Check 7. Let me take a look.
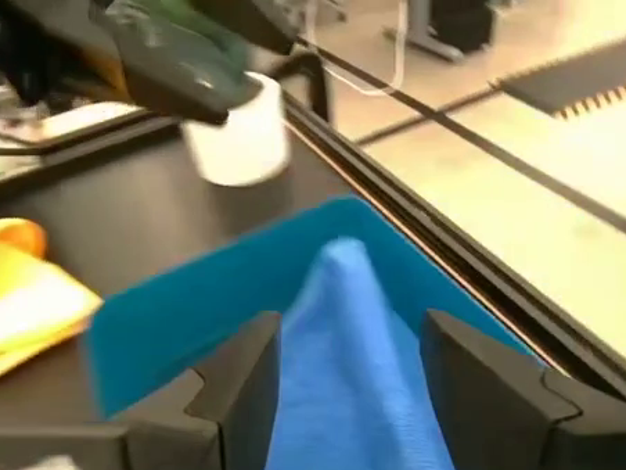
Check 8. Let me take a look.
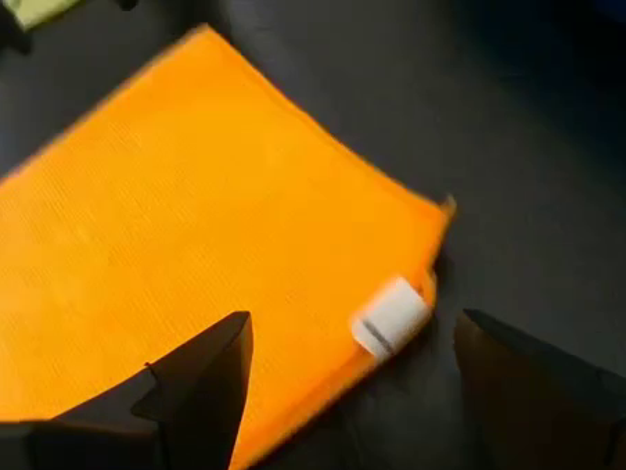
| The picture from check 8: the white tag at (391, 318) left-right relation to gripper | right |
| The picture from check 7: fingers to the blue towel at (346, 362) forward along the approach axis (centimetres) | 12.4 |
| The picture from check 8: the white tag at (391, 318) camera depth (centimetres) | 12.8 |
